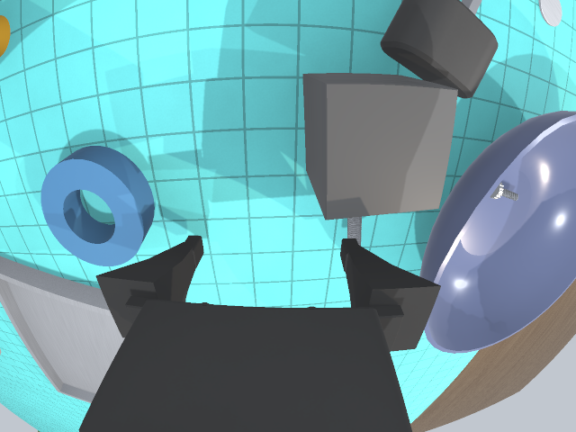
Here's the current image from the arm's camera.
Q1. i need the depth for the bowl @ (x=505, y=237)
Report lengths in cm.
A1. 17.7 centimetres, roughly.

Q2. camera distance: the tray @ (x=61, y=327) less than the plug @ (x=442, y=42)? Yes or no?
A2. No.

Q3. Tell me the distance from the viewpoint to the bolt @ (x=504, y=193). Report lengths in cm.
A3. It's roughly 14.6 centimetres from the lens.

